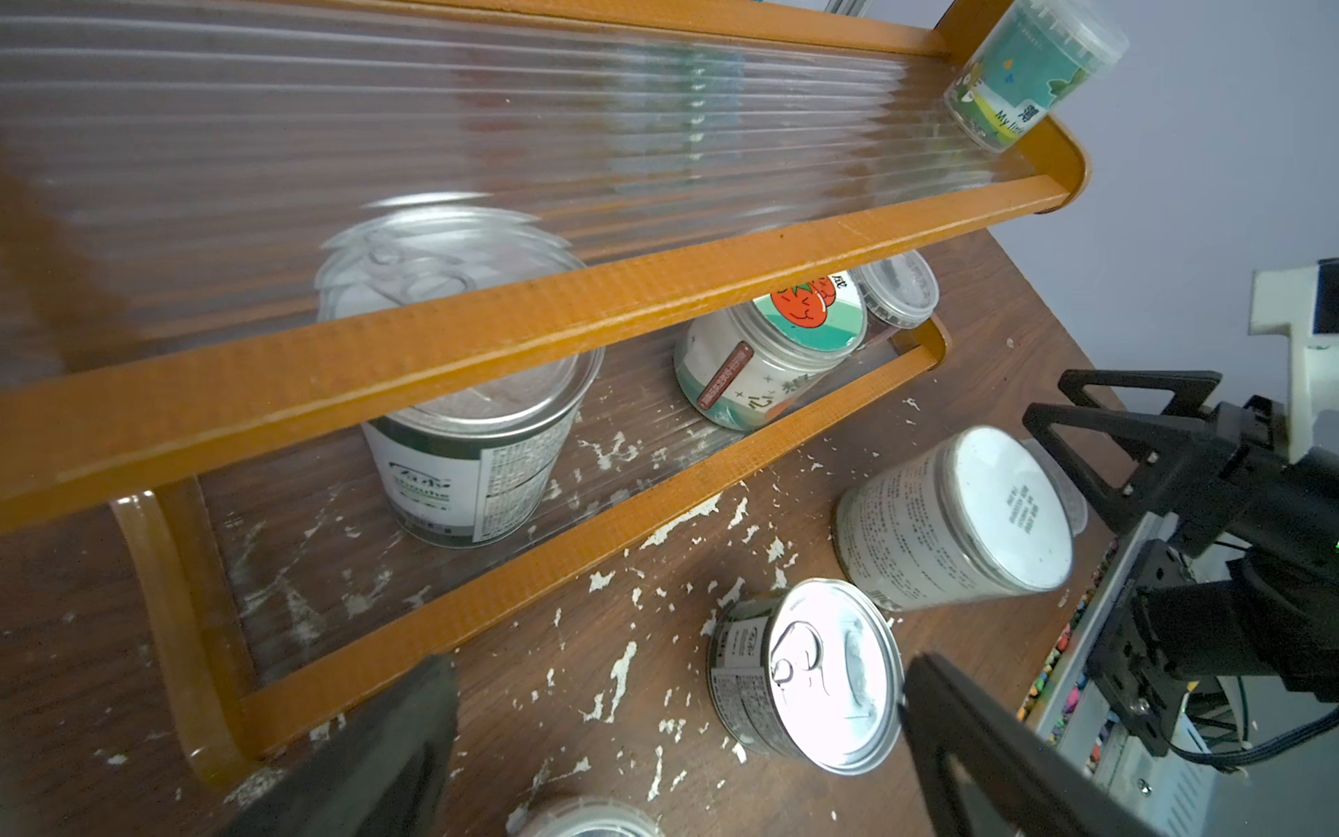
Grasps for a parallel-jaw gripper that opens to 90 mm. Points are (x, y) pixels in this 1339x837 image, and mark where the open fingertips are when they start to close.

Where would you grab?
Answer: [[784, 570], [805, 785]]

